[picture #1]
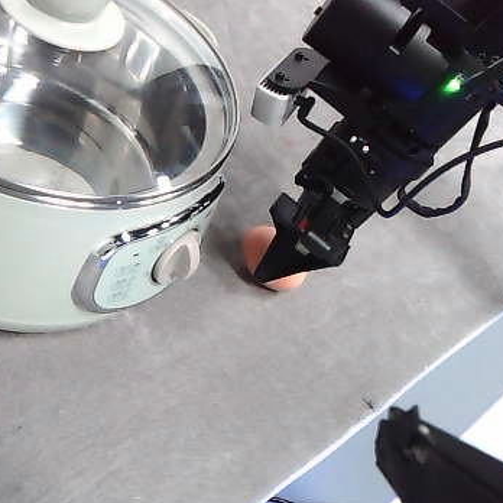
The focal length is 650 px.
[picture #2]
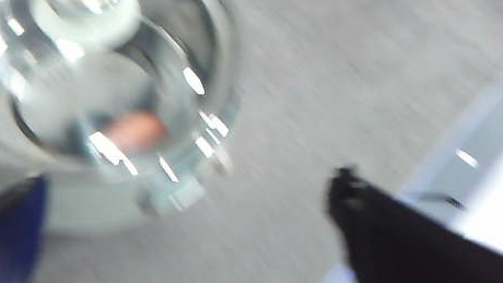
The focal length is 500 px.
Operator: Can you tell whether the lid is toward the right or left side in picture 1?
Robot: Left.
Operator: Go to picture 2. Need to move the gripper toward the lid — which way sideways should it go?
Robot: Left.
